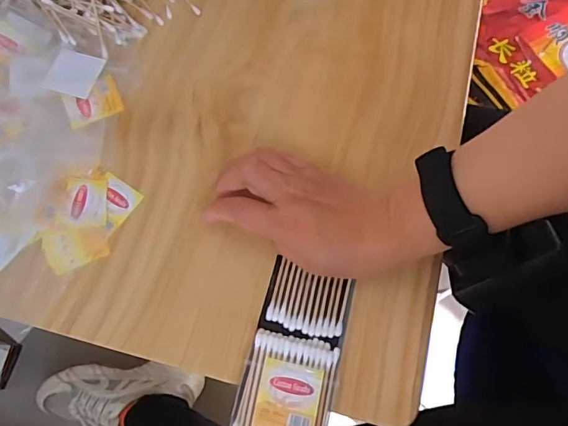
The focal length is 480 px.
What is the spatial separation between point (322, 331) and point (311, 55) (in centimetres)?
24.2

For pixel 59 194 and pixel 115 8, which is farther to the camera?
pixel 115 8

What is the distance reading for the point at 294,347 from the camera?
328 millimetres

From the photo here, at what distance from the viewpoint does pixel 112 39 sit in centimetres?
42.7

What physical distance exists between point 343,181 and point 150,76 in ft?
0.658

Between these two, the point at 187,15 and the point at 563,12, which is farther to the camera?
the point at 563,12

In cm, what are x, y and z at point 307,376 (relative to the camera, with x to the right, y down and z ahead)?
(1.6, 10.9, 32.1)

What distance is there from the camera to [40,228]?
370mm

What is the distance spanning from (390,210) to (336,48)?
0.610 feet

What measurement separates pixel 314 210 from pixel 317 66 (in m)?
0.161

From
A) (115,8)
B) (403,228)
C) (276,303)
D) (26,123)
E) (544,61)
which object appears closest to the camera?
(403,228)

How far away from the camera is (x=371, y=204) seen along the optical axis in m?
0.324

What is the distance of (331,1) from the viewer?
0.448 m

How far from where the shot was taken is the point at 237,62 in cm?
42.8

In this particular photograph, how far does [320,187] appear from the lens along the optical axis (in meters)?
0.338

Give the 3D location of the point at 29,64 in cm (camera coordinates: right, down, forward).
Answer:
(-21.4, -12.5, 40.3)

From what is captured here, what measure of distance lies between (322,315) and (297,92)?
192mm

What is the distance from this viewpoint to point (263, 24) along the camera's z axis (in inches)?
17.38

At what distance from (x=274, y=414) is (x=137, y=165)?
0.711 feet

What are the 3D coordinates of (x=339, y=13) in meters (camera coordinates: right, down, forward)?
(0.051, -0.185, 0.444)

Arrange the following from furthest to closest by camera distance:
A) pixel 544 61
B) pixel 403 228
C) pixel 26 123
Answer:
pixel 544 61
pixel 26 123
pixel 403 228

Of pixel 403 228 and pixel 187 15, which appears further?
pixel 187 15

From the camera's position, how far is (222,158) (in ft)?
1.277
